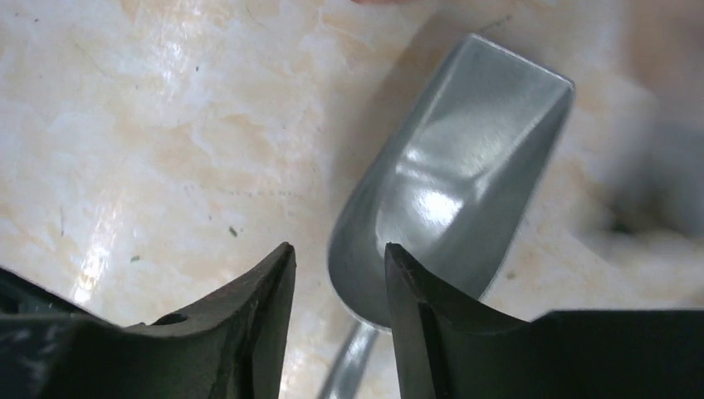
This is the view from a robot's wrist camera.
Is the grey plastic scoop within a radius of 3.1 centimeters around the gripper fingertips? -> No
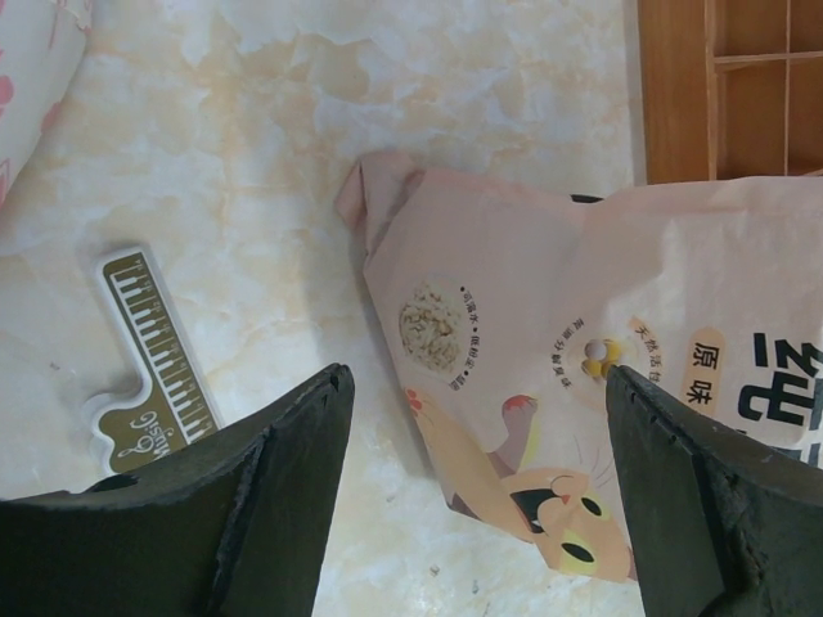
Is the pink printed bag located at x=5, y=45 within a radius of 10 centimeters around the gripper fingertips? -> No
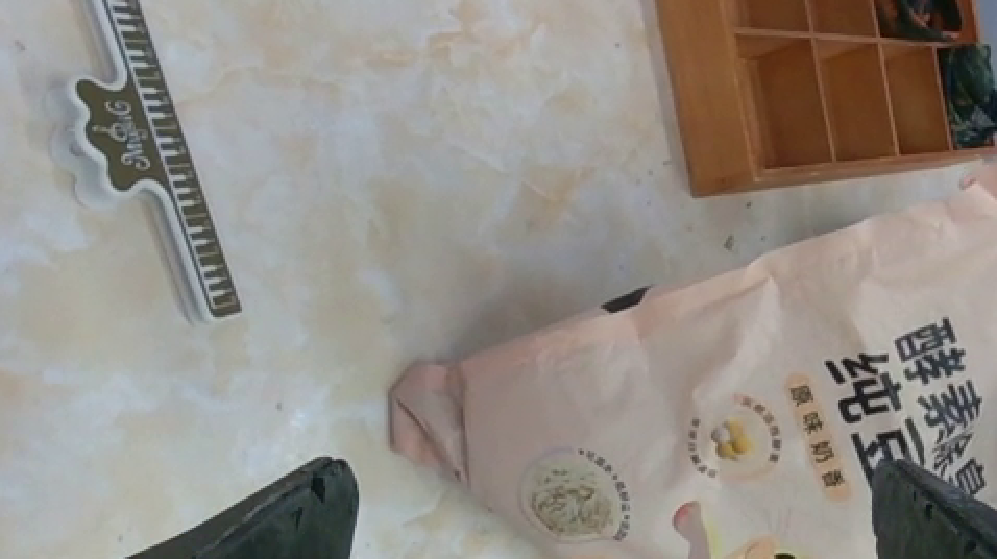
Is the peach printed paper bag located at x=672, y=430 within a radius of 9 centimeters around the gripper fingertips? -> No
